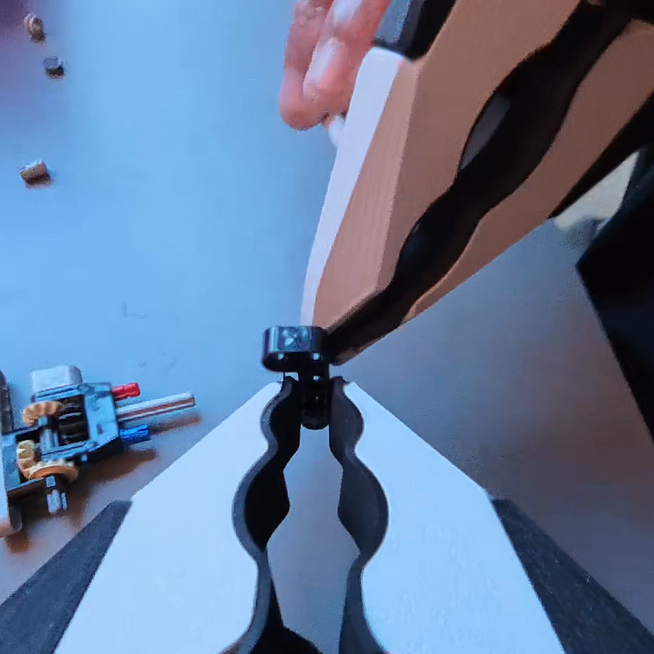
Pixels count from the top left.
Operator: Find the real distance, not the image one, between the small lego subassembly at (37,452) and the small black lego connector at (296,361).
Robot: My estimate is 3.3 inches.
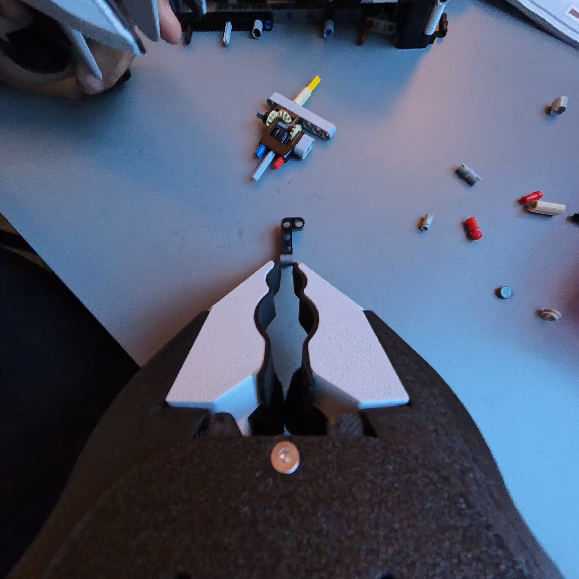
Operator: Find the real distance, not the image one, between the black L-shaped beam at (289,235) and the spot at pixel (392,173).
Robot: My estimate is 3.4 inches.
